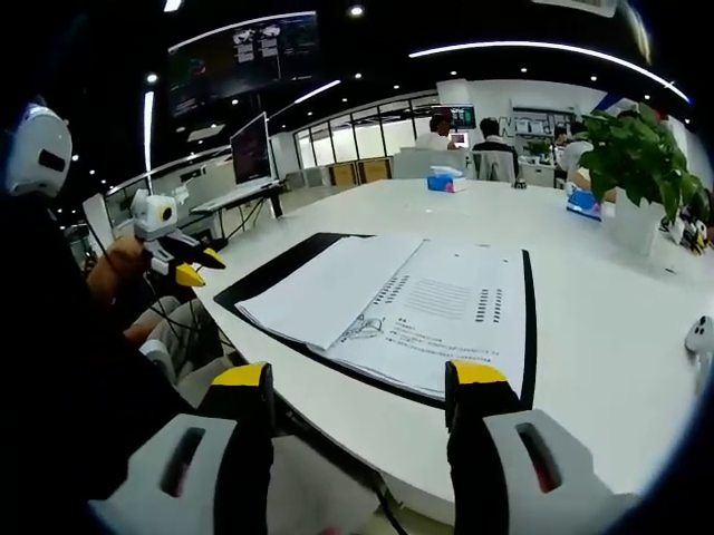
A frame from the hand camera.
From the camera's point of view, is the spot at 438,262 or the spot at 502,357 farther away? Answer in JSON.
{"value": "spot at 438,262"}
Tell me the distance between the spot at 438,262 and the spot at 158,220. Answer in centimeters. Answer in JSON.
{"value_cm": 45.4}
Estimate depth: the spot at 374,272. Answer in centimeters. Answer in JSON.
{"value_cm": 36.3}
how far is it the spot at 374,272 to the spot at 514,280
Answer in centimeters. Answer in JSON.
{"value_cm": 21.1}
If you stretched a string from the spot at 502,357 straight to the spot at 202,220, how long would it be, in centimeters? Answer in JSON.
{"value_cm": 203.6}
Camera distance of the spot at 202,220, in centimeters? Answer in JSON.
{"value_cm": 158.7}
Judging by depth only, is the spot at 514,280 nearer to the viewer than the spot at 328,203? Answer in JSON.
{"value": true}
